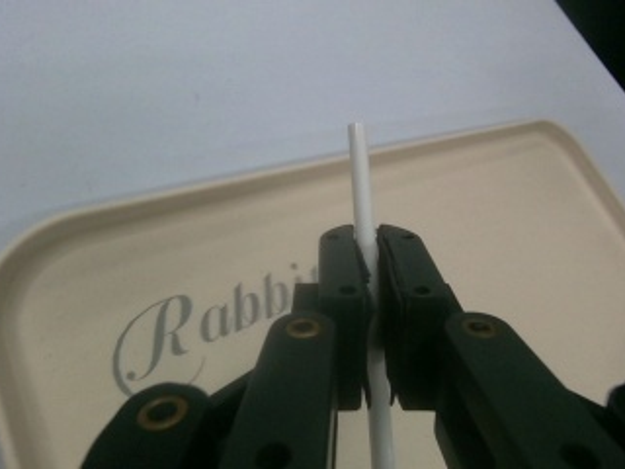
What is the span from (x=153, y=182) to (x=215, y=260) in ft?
0.137

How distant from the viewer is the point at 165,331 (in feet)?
0.486

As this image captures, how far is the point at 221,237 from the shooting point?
17.2 centimetres

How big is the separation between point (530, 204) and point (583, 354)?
0.098 meters

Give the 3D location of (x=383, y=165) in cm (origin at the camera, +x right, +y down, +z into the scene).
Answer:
(3.9, -3.8, 23.0)

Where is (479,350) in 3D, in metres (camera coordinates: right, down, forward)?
(0.025, 0.018, 0.063)

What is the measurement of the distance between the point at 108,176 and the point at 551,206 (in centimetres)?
27.3

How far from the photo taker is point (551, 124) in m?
0.320

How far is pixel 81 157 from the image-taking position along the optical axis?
0.546 ft

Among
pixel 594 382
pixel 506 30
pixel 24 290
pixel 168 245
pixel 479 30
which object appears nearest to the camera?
pixel 24 290

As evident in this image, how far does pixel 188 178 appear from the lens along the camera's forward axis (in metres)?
0.182

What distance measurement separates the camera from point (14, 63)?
0.171 metres

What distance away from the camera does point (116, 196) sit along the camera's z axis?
165 mm

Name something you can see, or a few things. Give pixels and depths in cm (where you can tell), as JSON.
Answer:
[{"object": "stick", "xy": [362, 184]}, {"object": "tray", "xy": [516, 213], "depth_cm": 26.5}]

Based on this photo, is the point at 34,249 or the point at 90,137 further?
the point at 90,137

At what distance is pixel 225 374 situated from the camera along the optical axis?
0.150 m

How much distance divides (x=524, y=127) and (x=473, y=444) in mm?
301

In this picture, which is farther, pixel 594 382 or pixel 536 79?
pixel 536 79
